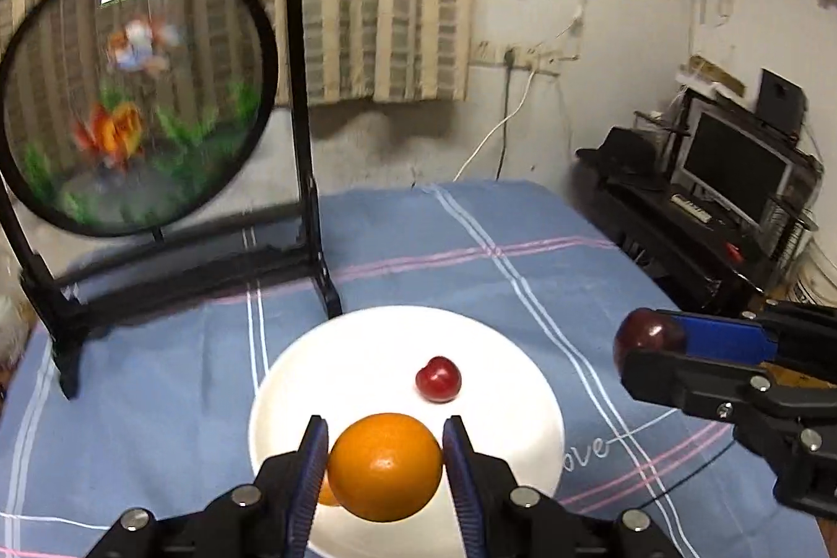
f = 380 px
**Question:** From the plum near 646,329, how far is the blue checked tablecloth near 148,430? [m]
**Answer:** Around 0.382 m, point to point.

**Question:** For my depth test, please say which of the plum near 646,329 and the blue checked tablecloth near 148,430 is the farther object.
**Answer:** The blue checked tablecloth is the farther one.

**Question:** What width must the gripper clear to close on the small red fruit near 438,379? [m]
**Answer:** I'd say 0.039 m.

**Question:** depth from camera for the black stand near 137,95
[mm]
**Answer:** 241 mm, roughly.

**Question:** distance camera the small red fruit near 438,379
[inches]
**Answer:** Estimated at 12.3 in.

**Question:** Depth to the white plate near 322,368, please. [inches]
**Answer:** Roughly 13.6 in.

